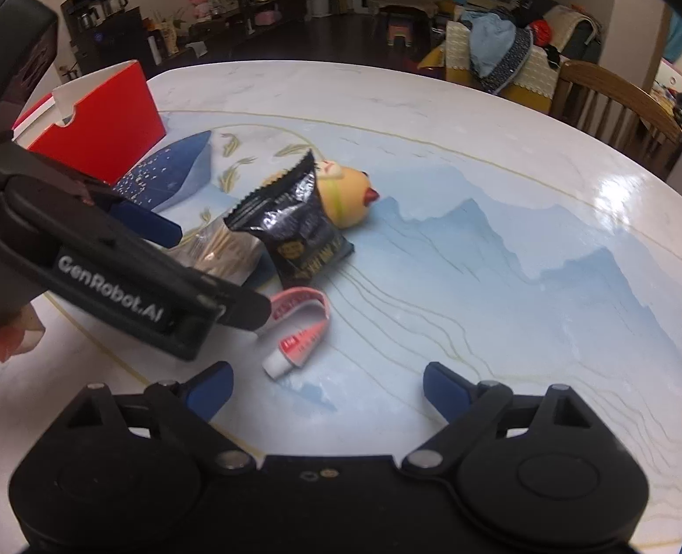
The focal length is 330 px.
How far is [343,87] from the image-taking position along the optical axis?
1.223 ft

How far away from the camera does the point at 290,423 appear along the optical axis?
0.16 meters

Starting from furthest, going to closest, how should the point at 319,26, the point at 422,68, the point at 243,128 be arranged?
the point at 319,26 → the point at 422,68 → the point at 243,128

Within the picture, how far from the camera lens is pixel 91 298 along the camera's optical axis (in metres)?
0.07

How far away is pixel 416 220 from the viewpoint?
0.24 metres

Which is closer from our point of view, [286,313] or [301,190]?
[301,190]

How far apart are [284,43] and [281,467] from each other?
3.62 meters

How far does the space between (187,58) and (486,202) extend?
111.11 inches

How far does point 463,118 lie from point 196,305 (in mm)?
349

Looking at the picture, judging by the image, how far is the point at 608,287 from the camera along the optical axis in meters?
0.20

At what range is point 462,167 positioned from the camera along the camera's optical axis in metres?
0.27

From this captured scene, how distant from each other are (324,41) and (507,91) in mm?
2143

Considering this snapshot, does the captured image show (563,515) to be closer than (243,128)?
Yes

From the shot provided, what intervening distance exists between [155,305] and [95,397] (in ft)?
0.12

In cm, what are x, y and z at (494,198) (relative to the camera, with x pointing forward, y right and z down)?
(24.8, 13.0, -6.6)

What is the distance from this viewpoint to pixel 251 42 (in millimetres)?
2807

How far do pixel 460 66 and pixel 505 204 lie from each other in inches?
63.60

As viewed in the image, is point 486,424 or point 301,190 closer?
point 486,424

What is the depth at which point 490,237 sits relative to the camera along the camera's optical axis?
0.23 meters

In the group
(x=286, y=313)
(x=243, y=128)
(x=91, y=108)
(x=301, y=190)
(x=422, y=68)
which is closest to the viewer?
(x=301, y=190)

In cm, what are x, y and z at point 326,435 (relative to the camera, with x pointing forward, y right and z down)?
(15.6, -0.7, 8.2)

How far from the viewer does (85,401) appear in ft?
0.21

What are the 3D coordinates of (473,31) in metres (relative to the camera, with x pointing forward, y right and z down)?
(1.154, 0.652, -1.196)
